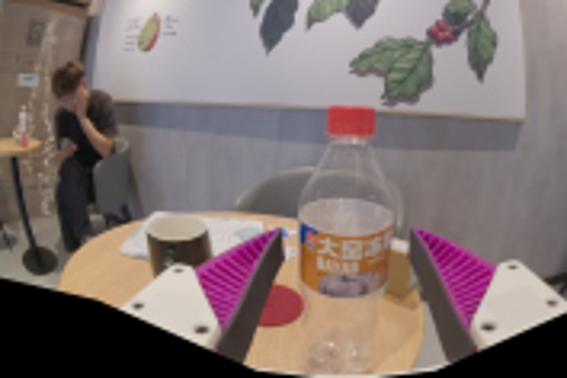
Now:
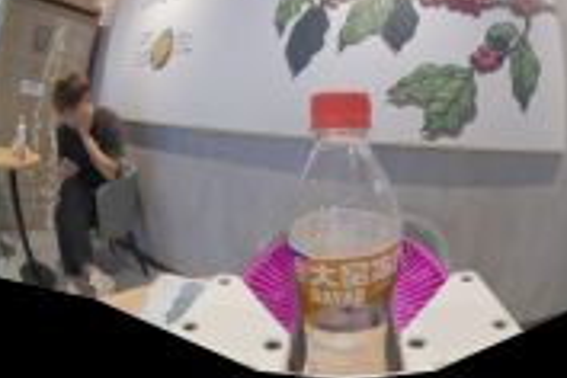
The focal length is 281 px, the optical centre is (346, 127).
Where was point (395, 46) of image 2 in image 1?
[357, 22]
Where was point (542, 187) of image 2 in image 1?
[502, 152]
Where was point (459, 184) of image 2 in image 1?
[418, 147]
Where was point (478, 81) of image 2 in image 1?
[435, 53]
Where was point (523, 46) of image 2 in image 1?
[481, 21]
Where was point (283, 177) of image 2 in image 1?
[259, 143]
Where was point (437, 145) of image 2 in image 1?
[396, 111]
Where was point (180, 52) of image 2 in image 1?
[167, 35]
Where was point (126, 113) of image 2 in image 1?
[118, 95]
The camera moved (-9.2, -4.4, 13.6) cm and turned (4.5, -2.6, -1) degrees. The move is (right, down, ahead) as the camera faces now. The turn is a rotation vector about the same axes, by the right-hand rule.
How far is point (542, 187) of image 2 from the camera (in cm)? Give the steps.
In image 1: (502, 152)
Lens distortion: too large to triangulate
Estimated depth ≈ 104.5 cm
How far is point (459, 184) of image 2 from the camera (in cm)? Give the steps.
In image 1: (418, 147)
Lens distortion: too large to triangulate
Estimated depth ≈ 111.2 cm
